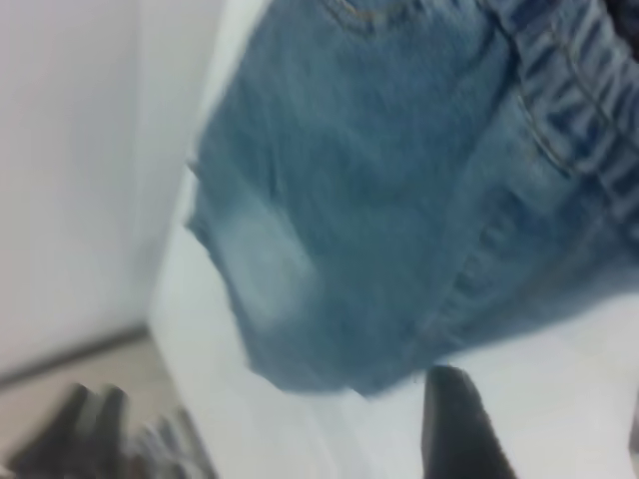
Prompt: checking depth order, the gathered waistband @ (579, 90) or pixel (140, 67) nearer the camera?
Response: The gathered waistband @ (579, 90).

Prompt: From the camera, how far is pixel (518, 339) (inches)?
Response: 11.6 in.

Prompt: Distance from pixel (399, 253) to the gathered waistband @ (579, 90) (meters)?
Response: 0.160 m.

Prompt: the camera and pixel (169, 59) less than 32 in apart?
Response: Yes.

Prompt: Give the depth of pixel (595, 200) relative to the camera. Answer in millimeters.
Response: 195 mm.

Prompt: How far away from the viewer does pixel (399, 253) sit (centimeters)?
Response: 33.0 cm.

